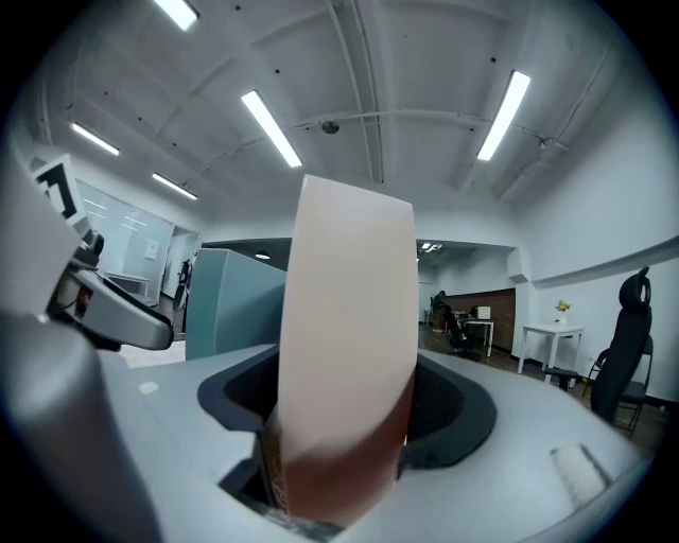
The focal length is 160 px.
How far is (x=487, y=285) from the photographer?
10.297ft

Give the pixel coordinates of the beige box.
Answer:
(351,317)

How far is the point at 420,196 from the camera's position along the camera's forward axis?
2667 millimetres

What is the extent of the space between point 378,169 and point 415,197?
0.872 m

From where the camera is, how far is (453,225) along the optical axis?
2417mm

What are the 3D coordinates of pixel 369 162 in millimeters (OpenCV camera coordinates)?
(487, -1852, 2468)

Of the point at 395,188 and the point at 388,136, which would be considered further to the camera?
the point at 395,188

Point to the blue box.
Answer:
(228, 297)

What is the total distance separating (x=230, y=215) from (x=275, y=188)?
1637mm

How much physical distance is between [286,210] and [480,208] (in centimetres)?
394.2

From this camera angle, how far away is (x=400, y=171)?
2.638 metres

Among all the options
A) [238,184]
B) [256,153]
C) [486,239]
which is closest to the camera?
[486,239]

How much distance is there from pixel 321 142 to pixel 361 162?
80.8cm

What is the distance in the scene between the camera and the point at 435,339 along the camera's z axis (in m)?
3.852

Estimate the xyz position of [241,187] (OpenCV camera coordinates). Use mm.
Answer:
(-2773, -2273, 3730)

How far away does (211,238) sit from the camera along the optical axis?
4.026 metres

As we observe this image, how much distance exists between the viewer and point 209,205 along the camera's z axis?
161.24 inches

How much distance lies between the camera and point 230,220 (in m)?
3.917

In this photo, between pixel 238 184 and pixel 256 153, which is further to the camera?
pixel 238 184
